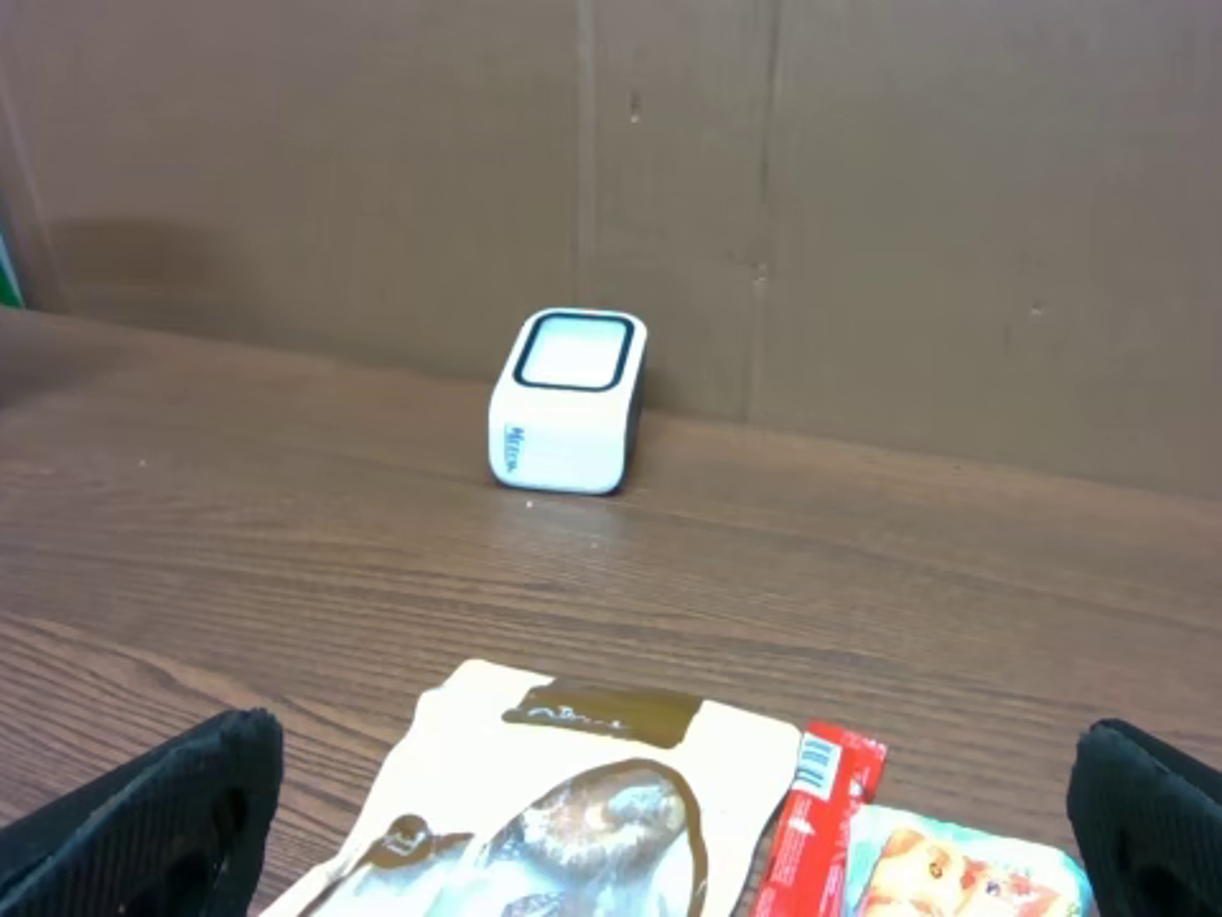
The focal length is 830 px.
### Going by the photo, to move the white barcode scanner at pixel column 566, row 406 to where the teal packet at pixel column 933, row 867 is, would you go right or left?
Right.

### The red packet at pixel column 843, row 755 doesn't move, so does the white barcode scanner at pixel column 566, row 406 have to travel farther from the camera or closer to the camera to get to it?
Closer.

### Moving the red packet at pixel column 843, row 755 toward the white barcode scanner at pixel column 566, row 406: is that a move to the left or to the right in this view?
Left.

